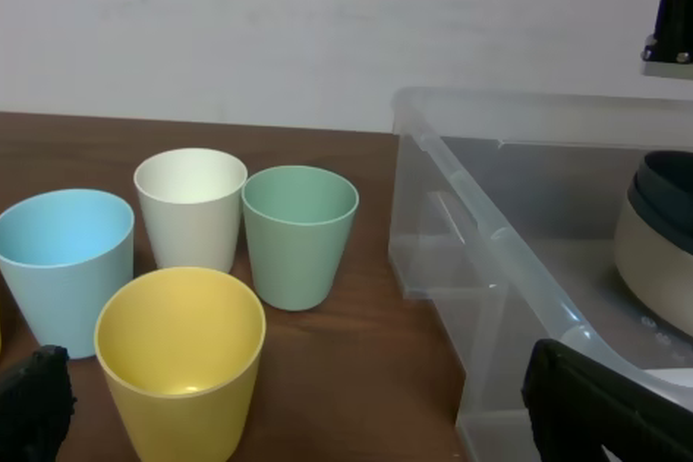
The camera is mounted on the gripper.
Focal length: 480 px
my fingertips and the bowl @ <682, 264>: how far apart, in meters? Distance is 0.326 m.
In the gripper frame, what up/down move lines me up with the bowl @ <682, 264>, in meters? Shift 0.098 m down.
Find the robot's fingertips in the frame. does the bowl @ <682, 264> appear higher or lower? The bowl @ <682, 264> is higher in the frame.
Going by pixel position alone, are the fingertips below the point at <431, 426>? No.
